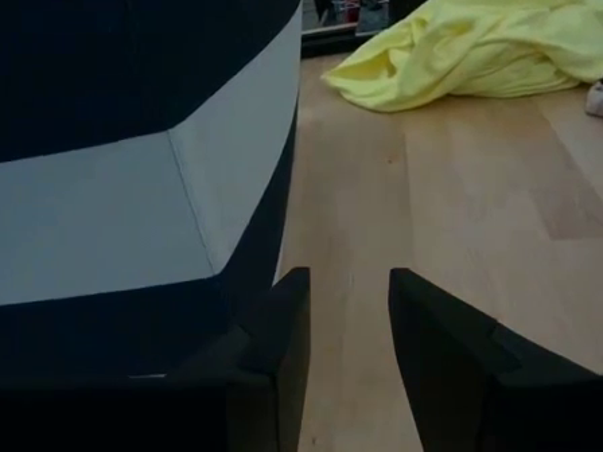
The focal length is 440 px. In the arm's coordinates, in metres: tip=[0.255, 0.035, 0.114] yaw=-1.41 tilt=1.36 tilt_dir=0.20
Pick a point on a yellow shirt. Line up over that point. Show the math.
Yellow shirt: pixel (514, 35)
Spot straight below the gripper: below the image
Gap right in the image: about 0.183 m
Gap up in the image: about 0.375 m
Image right, in the arm's axes = (cos(yaw), sin(yaw)) = (cos(-1.41), sin(-1.41)) = (0.160, -0.987)
Image up, in the arm's axes = (-sin(yaw), cos(yaw)) = (0.987, 0.160)
Move = gap right * image right + gap up * image up = 0.183 * (0.160, -0.987) + 0.375 * (0.987, 0.160) = (0.399, -0.121) m
Target = tip + move = (0.255, 0.035) + (0.399, -0.121) = (0.654, -0.086) m
Length of the move = sqrt(0.399^2 + (-0.121)^2) = 0.417 m
Already lined up (within 0.02 m)? 0.417 >= 0.02, so no
